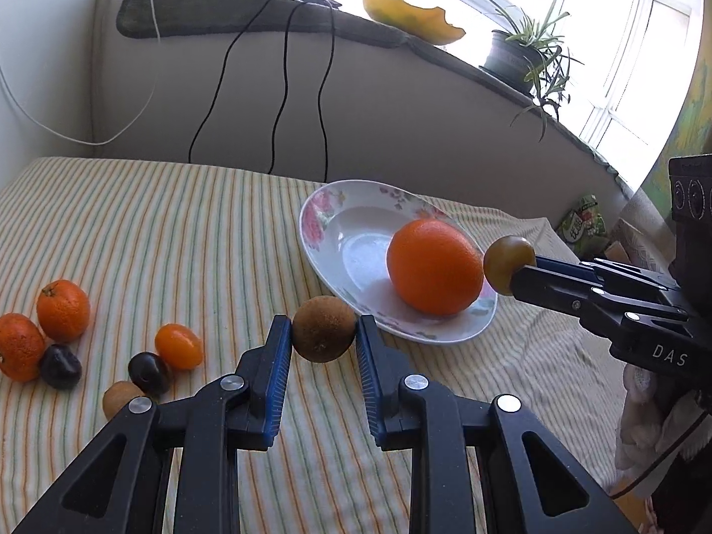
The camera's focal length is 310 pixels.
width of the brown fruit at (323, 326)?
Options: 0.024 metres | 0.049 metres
0.024 metres
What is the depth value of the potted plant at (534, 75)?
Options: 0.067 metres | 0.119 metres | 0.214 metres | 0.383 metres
0.383 metres
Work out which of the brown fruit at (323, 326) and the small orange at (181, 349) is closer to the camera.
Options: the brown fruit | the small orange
the brown fruit
